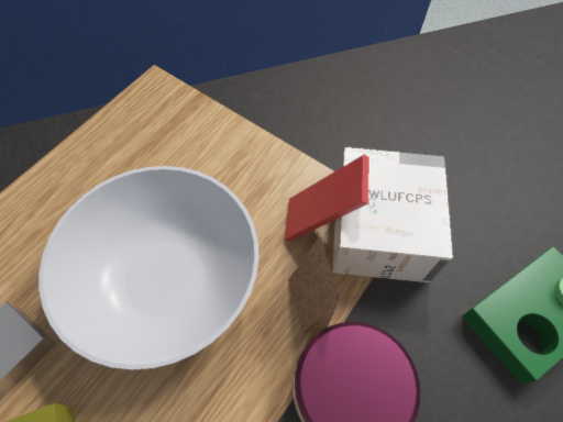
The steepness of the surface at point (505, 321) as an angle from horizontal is 0°.
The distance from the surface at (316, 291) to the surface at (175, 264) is 125 mm.
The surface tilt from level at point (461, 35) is 0°.
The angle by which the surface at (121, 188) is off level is 68°.
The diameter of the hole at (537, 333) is 30 mm.
